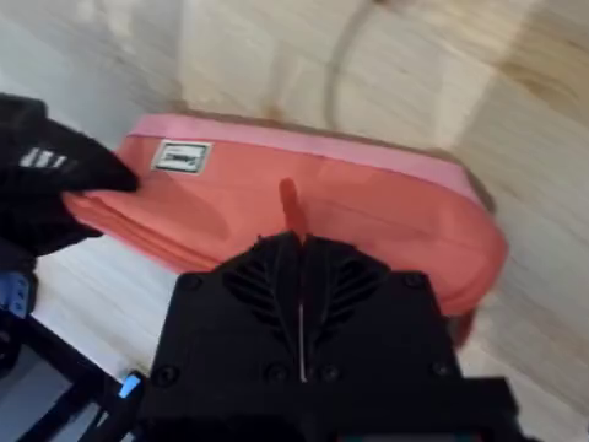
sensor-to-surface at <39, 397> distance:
2094mm
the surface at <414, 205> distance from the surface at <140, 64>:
198mm
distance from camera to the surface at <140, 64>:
289mm
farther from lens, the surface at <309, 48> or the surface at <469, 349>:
The surface at <469, 349>
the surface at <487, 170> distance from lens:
233mm
